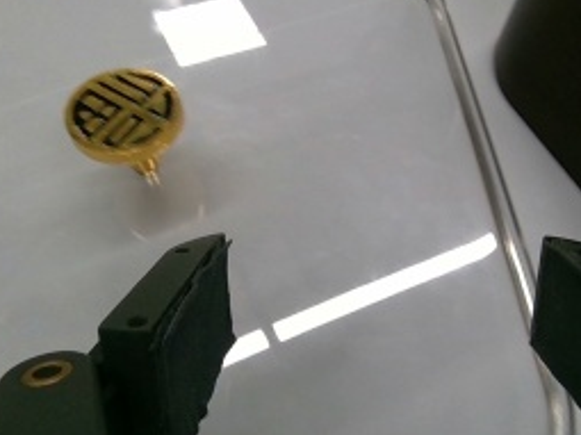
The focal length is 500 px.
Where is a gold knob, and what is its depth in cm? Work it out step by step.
Position in the image: (124, 110)
Edge pixels: (71, 96), (178, 136)
Apparent span = sqrt((178 - 71)^2 + (136 - 96)^2) = 114 px
Actual span: about 3.4 cm
Distance from the camera = focal length * actual span / apparent span = 500 * 3.4 / 114 = 14.9 cm
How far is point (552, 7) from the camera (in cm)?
17.0
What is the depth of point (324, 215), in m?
0.177
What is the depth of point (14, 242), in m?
0.163
